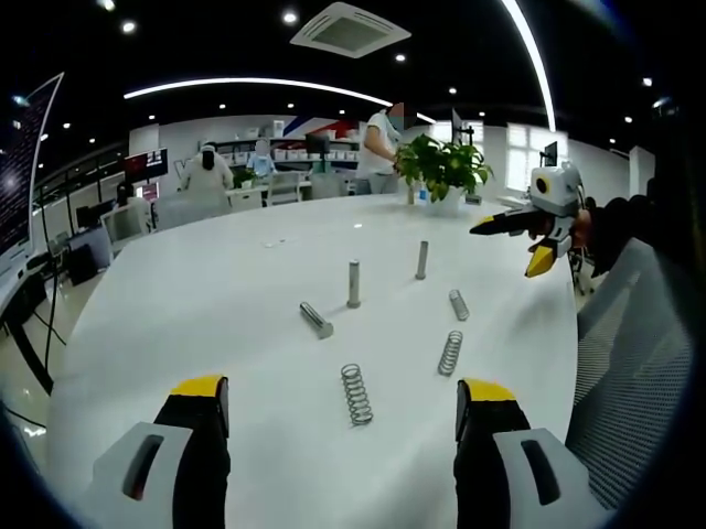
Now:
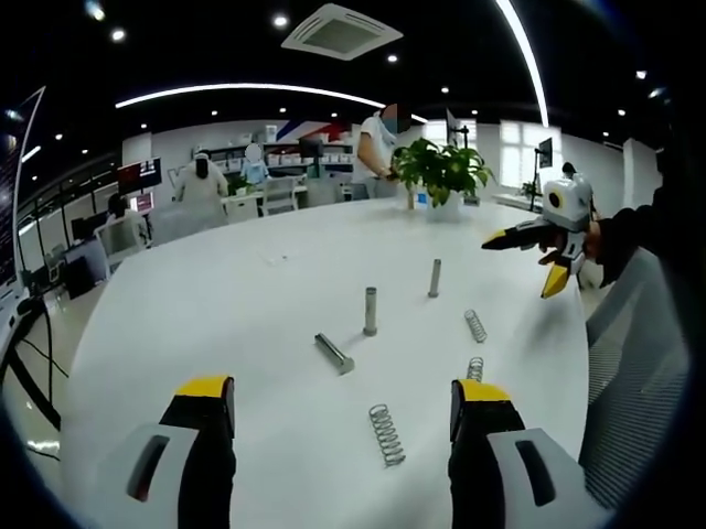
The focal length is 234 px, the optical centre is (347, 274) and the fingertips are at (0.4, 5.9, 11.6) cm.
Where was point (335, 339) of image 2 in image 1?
[318, 308]
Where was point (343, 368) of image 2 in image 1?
[322, 332]
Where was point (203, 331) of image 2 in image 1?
[197, 303]
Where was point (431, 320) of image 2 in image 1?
[417, 299]
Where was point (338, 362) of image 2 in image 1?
[317, 326]
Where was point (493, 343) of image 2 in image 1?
[476, 321]
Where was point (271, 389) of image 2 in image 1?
[253, 351]
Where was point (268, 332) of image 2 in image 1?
[257, 303]
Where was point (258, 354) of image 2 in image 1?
[245, 322]
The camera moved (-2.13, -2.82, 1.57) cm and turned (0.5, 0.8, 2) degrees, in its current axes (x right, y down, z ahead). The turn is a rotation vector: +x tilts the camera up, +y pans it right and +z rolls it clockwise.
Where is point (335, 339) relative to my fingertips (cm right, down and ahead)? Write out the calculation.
Same point in image 1: (318, 308)
Lens distortion: small
With the camera's turn undone = (318, 308) rotated by (-0.5, -0.8, -2) degrees = (316, 311)
Disparity in y = 311 - 339 = -28 px
Pixels from centre = 311 - 274 = 37 px
Depth = (focal length × move down - pixels from centre × move ahead) / disparity = (234 × (-2.82) - 37 × 1.57) / (-28) = (-659.88 - 58.09) / (-28) = -717.97 / (-28) = 25.6 cm
Right of the camera ≈ -1.4 cm
Down from the camera ≈ 7.3 cm
Offset = (right, down, depth) - fingertips = (-1.4, 7.3, 25.6) - (0.4, 5.9, 11.6) = (-1.8, 1.4, 14.0) cm
Between the fingers? no
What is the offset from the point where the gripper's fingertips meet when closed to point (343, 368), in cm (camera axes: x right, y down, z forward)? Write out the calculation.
Same point in image 1: (322, 332)
Lens distortion: too large to triangulate
Depth ≈ 21.0 cm
Right of the camera ≈ -0.4 cm
Down from the camera ≈ 9.0 cm
Offset = (right, down, depth) - fingertips = (-0.4, 9.0, 21.0) - (0.4, 5.9, 11.6) = (-0.8, 3.1, 9.4) cm
Between the fingers? no
